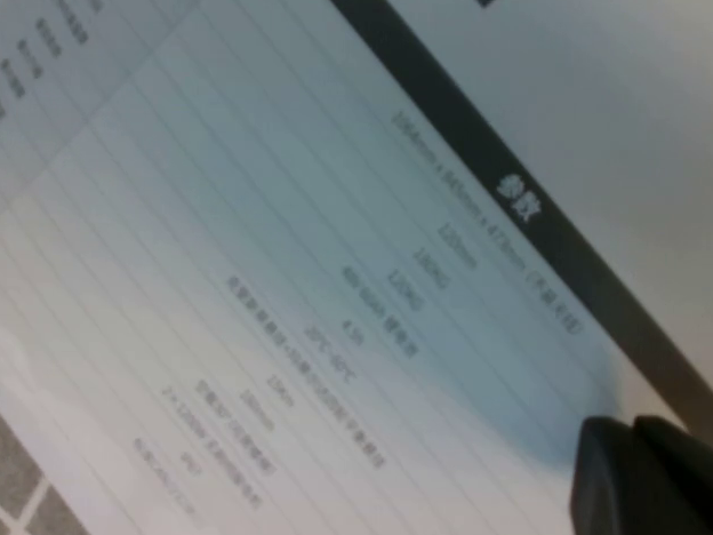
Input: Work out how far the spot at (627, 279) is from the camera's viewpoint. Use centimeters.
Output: 12.5
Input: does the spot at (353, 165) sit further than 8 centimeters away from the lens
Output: Yes
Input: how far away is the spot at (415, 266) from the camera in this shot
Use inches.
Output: 5.2
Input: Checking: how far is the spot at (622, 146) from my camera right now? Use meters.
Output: 0.124
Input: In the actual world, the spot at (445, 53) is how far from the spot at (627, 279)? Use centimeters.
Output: 5.3
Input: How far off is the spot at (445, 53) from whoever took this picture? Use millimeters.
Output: 128
